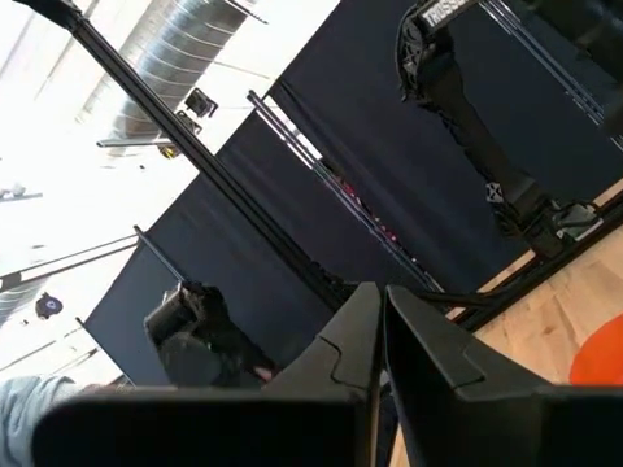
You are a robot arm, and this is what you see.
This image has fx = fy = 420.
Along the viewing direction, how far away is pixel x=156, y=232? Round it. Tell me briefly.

Depth: 7 feet.

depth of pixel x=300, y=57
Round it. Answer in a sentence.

It's about 6 feet away.

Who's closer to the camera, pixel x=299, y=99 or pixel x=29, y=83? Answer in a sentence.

It looks like pixel x=299, y=99 is nearer.

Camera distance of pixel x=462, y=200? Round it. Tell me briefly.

6 feet, roughly.

